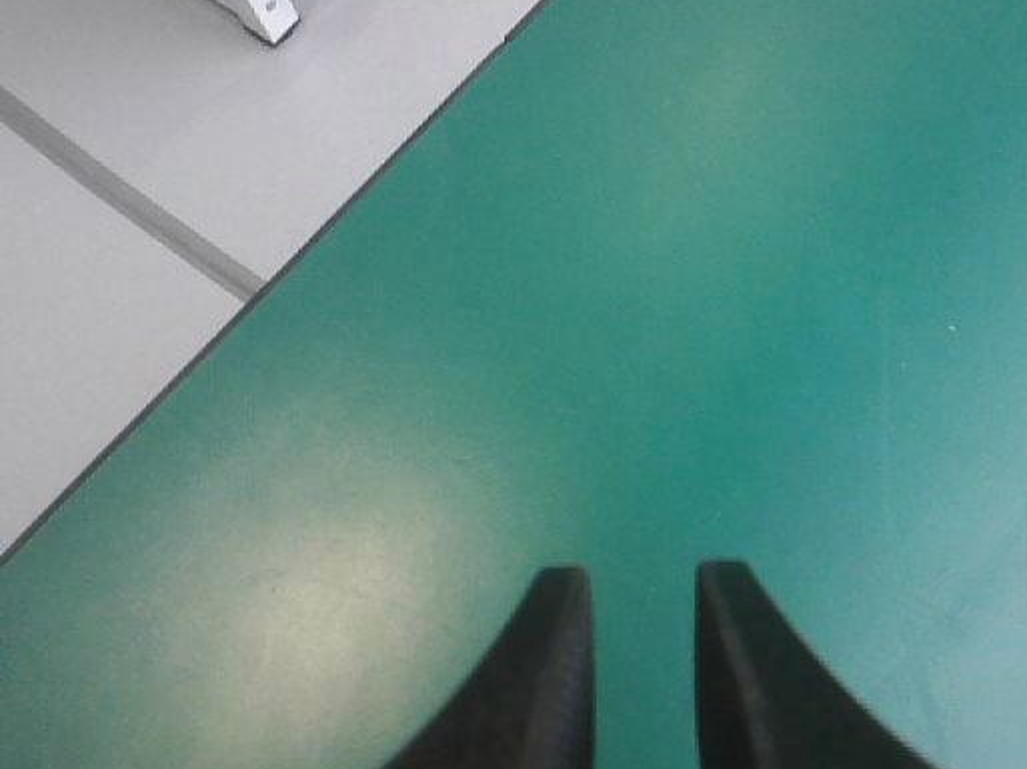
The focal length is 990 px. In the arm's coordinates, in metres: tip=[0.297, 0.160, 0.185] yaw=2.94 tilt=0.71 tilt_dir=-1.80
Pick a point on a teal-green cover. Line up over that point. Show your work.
Teal-green cover: at (901, 245)
Spot straight below the gripper: (631, 679)
Offset right in the image: about 0.074 m
Offset up in the image: about 0.108 m
Image right, in the arm's axes = (cos(yaw), sin(yaw)) = (cos(2.94), sin(2.94)) = (-0.980, 0.200)
Image up, in the arm's axes = (-sin(yaw), cos(yaw)) = (-0.200, -0.980)
Move = offset right * image right + offset up * image up = 0.074 * (-0.980, 0.200) + 0.108 * (-0.200, -0.980) = (-0.094, -0.091) m
Target = tip + move = (0.297, 0.160) + (-0.094, -0.091) = (0.203, 0.069) m
Distance to move = sqrt((-0.094)^2 + (-0.091)^2) = 0.131 m
Lined up before the move (within 0.02 m)? 0.131 >= 0.02, so no
